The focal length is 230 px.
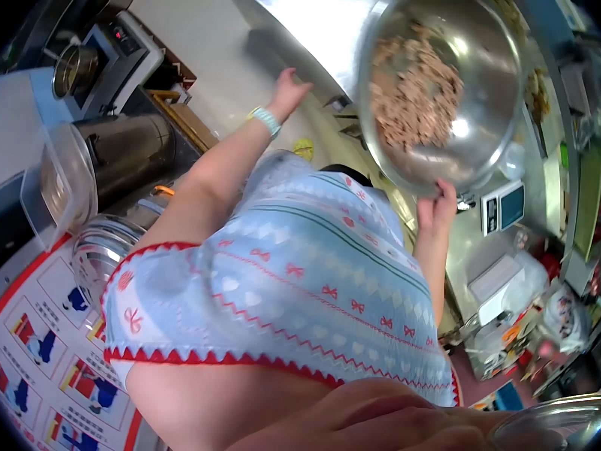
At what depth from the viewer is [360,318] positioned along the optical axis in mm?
206

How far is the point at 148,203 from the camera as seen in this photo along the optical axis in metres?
0.44

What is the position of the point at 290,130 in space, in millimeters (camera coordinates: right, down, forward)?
(-62, -566, 1295)

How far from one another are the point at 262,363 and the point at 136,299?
0.335 ft

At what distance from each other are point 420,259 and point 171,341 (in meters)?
0.41

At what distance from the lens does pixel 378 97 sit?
323 mm

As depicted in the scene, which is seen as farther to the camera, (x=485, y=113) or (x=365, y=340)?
(x=485, y=113)

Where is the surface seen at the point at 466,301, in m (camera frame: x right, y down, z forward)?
(0.701, 0.320, 0.756)

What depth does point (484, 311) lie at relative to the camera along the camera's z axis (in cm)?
62.4

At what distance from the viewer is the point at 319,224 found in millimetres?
249

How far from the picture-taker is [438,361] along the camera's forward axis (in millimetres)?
196

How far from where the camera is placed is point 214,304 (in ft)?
0.51

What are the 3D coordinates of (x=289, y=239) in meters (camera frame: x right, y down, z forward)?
(-0.010, 0.014, 0.224)

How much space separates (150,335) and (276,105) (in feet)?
1.39

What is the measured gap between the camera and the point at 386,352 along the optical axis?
188 millimetres

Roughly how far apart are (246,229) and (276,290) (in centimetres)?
7.6

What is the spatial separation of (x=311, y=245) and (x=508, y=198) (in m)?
0.73

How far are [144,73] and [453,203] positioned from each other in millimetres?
1244

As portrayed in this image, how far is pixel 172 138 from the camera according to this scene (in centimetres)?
80.8
